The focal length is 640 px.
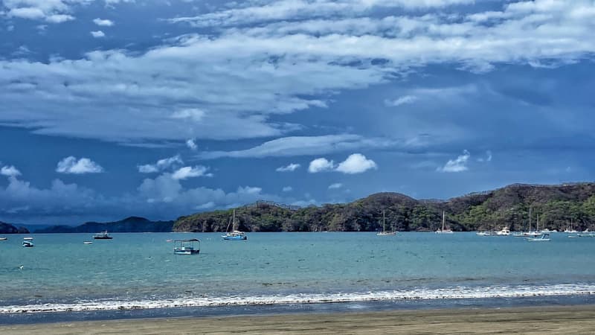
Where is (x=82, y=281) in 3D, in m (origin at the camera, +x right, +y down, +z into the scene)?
(-15.69, 8.26, 46.84)

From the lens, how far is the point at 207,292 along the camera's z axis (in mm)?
35375

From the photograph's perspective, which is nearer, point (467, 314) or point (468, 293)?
point (467, 314)

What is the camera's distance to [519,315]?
2353 centimetres

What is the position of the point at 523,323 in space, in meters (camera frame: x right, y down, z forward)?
(7.44, 5.12, 21.11)

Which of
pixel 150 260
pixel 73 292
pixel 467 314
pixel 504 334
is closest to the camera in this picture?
pixel 504 334

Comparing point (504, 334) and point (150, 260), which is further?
point (150, 260)

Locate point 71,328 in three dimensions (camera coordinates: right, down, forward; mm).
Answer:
(-7425, 5279, 21078)

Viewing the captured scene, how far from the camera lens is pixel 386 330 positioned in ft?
65.0

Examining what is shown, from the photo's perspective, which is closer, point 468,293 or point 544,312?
point 544,312

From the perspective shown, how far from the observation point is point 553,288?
35094 millimetres

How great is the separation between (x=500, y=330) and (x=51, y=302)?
21949 millimetres

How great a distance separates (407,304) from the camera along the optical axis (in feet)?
92.2

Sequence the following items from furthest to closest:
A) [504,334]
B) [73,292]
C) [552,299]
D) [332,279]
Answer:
[332,279] → [73,292] → [552,299] → [504,334]

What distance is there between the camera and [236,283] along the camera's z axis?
4253 cm

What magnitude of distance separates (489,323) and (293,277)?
89.2 ft

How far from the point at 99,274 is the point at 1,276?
8.12 meters

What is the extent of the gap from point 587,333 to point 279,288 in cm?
2140

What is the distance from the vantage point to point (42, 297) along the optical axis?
113ft

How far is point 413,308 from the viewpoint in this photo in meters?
26.6

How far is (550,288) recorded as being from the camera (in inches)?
1382

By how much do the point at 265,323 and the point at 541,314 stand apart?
1028 cm

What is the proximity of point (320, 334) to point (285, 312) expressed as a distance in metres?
6.99
